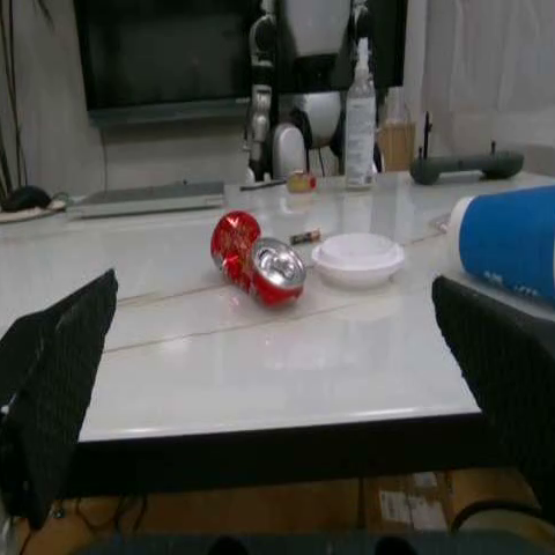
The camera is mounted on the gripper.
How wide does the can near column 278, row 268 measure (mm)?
It measures about 51mm.
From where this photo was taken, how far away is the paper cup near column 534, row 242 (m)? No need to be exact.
Close to 0.29m.
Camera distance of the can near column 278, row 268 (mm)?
Roughly 334mm.
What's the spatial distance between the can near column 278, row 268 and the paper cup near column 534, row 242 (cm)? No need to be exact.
Best guess: 20cm.
